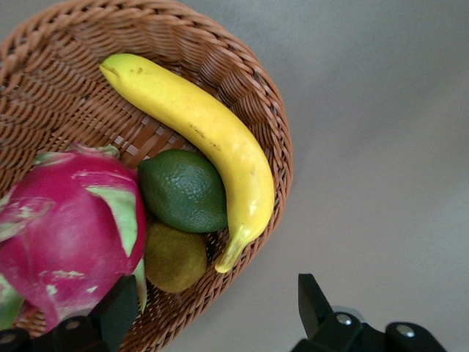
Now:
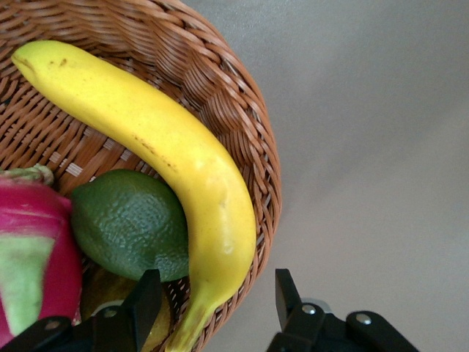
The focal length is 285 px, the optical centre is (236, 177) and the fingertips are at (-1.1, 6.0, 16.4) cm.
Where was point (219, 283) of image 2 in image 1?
[251, 225]
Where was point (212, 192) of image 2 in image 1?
[245, 165]
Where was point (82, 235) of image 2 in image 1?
[151, 194]
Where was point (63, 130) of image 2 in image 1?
[126, 119]
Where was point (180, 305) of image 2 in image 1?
[212, 254]
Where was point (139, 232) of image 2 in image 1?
[192, 192]
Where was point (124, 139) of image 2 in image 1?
[180, 126]
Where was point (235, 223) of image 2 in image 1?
[261, 186]
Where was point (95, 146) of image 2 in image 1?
[150, 132]
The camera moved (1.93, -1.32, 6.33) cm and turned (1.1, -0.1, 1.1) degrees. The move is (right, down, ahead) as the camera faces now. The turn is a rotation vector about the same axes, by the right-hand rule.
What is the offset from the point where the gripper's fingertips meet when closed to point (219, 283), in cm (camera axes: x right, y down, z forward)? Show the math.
Same point in image 1: (251, 225)
Lens distortion: small
Corrected for the turn = (251, 225) rotated by (-1.1, 0.1, -1.1) degrees = (253, 230)
Parallax in y = 230 - 283 = -53 px
Pixels from centre = 230 - 177 = 53 px
Depth = (focal length × move down - pixels from centre × move ahead) / parallax = (285 × (-1.32) - 53 × 6.33) / (-53) = (-376.2 - 335.49) / (-53) = -711.69 / (-53) = 13.4 cm
Right of the camera = (x - centre x) × depth / focal length = (219 - 236) × 13.4 / 285 = -0.8 cm
Down from the camera = (y - centre y) × depth / focal length = (283 - 177) × 13.4 / 285 = 5.0 cm
Offset = (right, down, depth) - fingertips = (-0.8, 5.0, 13.4) - (-1.1, 6.0, 16.4) = (0.3, -1.0, -3.0) cm
If I closed now, would that point be between the fingertips? maybe
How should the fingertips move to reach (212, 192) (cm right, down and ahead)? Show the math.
Same point in image 1: (245, 165)
Lens distortion: small
Corrected for the turn = (245, 165) rotated by (-1.1, 0.1, -1.1) degrees = (245, 170)
Parallax in x = 245 - 212 = 33 px
Pixels from centre = 245 - 236 = 9 px
Depth = (focal length × move right - pixels from centre × move ahead) / parallax = (285 × 1.93 - 9 × 6.33) / 33 = (550.05 - 56.97) / 33 = 493.08 / 33 = 14.9 cm
Right of the camera = (x - centre x) × depth / focal length = (212 - 236) × 14.9 / 285 = -1.3 cm
Down from the camera = (y - centre y) × depth / focal length = (192 - 177) × 14.9 / 285 = 0.8 cm
Offset = (right, down, depth) - fingertips = (-1.3, 0.8, 14.9) - (-1.1, 6.0, 16.4) = (-0.2, -5.2, -1.5) cm
If I closed now, would that point be between the fingertips? no
